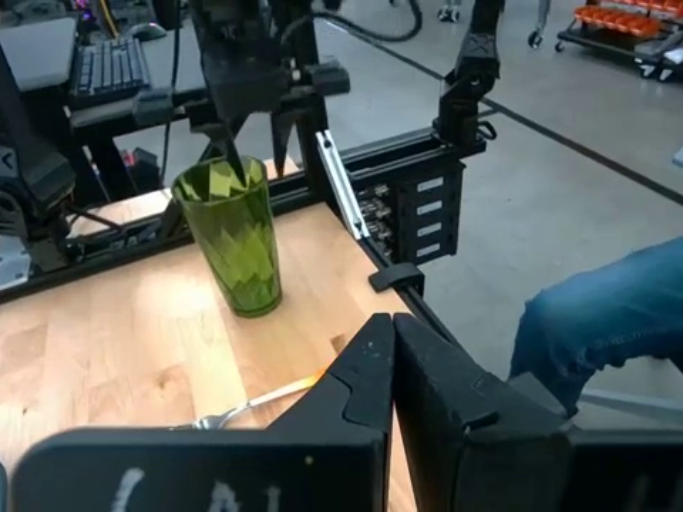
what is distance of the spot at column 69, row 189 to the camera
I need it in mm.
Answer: 570 mm.
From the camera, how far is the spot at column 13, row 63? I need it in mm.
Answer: 914 mm.
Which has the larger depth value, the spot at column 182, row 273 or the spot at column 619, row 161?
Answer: The spot at column 619, row 161.
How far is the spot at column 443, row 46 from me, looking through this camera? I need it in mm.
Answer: 3770 mm.
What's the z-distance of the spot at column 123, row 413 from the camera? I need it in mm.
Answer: 421 mm.
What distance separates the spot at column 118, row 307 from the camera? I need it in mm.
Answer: 536 mm.
